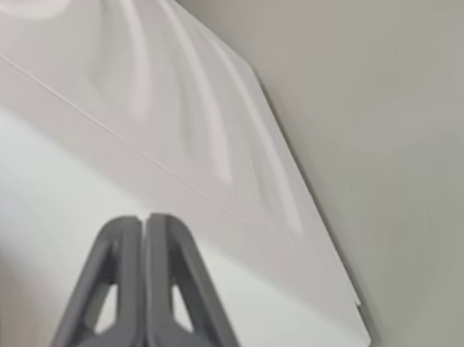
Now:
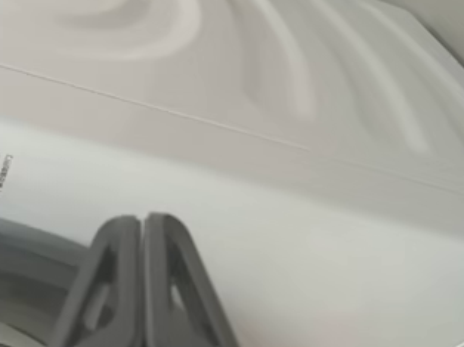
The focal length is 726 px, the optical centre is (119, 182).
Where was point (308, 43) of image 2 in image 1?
[157, 58]
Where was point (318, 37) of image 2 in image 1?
[168, 56]
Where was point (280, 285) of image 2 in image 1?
[70, 259]
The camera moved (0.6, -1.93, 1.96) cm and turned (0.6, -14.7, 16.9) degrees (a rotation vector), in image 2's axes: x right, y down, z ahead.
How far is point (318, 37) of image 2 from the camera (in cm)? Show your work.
Same point in image 1: (168, 56)
Lens distortion: small
Without the rotation = (168, 56) rotated by (-0.6, 14.7, -16.9) degrees = (319, 21)
Parallax in y = 21 - 37 = -16 px
Pixels from centre = 21 - 182 = -161 px
Depth = (focal length × move down - pixels from centre × move ahead) / parallax = (726 × (-1.93) - (-161) × 1.96) / (-16) = (-1401.18 - (-315.56)) / (-16) = -1085.62 / (-16) = 67.9 cm
